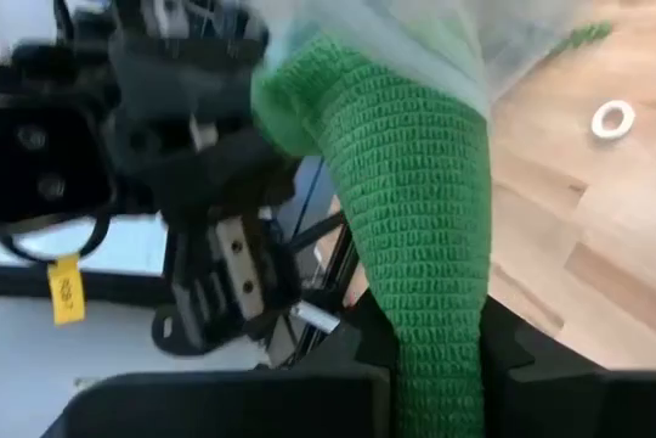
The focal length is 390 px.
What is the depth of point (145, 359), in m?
2.53
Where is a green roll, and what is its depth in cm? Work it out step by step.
Location: (396, 135)
Opposite edges: (336, 40), (479, 359)
Size in pixels = √((479 - 336)² + (359 - 40)²) = 350 px
Physical size ≈ 6.8 cm
Distance = focal length × physical size / size in pixels = 390 × 6.8 / 350 = 7.6 cm
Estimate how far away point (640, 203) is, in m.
0.36
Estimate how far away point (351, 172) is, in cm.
8.0
